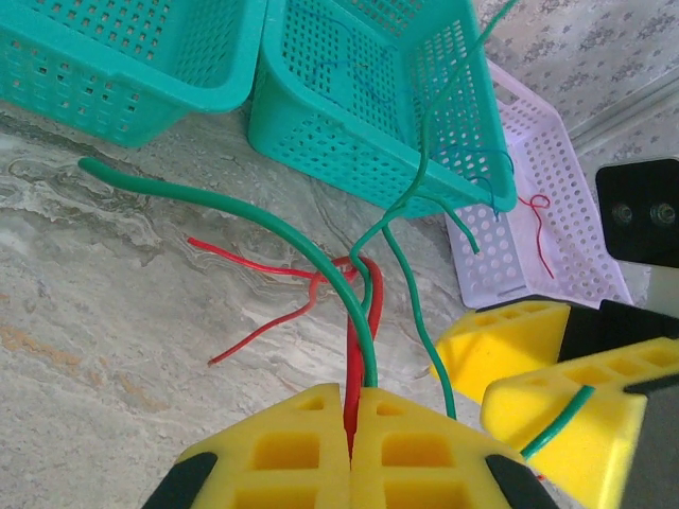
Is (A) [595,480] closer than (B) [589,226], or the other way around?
(A) [595,480]

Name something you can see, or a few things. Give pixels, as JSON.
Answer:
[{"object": "red cable", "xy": [359, 341]}, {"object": "green cable", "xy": [274, 220]}]

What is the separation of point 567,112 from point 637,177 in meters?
0.761

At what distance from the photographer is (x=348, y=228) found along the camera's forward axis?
0.389m

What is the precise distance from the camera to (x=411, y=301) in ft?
1.318

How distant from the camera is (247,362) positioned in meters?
0.282

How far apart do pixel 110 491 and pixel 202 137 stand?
0.244m

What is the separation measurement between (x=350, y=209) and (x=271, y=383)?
18.3 cm

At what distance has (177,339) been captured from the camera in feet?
0.850

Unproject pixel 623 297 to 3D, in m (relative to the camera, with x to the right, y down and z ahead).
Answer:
(0.359, 0.054, 0.530)

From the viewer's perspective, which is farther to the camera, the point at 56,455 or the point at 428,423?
the point at 56,455

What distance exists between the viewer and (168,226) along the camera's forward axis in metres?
0.283

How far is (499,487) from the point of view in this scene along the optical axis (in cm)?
5.6

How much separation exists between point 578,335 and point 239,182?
259mm

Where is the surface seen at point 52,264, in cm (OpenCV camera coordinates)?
(-16.5, 0.5, 23.3)

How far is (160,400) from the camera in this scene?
24.1cm

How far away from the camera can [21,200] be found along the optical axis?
23.6cm

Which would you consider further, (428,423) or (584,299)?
(584,299)
